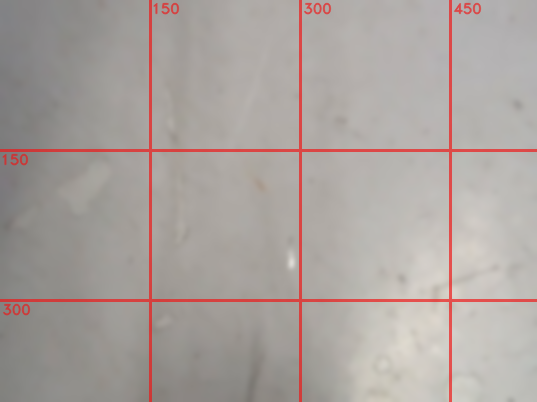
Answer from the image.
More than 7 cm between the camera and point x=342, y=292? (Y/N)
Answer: Y
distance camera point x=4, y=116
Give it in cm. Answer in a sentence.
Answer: The camera sees point x=4, y=116 at a depth of 8.6 cm.
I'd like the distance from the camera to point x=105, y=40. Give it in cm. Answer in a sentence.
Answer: Point x=105, y=40 sits 8.8 cm from the camera.
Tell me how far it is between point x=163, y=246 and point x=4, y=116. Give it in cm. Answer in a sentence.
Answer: Point x=4, y=116 lies at a distance from point x=163, y=246 of about 3.3 cm.
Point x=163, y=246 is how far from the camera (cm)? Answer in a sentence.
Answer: Judging by eye, point x=163, y=246 is 8.9 cm from the camera.
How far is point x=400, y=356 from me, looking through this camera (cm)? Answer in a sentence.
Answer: Point x=400, y=356 sits 9.3 cm from the camera.
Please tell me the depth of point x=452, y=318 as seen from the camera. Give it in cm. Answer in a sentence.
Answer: Point x=452, y=318 has a depth from the camera of 9.4 cm.
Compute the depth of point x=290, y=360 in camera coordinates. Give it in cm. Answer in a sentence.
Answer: From the lens, point x=290, y=360 is about 9.2 cm away.
